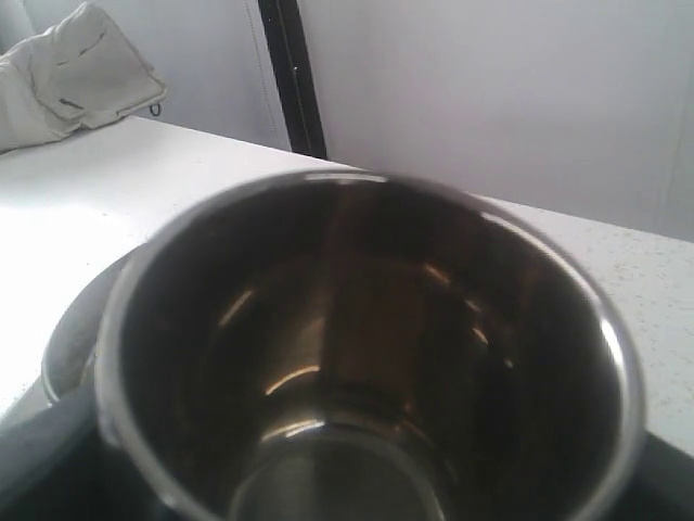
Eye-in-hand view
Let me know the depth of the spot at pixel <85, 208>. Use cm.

Somewhere near 69.8cm.

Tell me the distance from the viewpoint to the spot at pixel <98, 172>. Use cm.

The depth is 81.2cm.

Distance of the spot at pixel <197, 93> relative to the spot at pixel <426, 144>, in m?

Approximately 0.607m.

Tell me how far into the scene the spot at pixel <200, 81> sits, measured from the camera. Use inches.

Around 51.3in.

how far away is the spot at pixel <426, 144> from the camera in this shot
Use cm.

109.3cm from the camera.

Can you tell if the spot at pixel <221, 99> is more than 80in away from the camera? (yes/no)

no

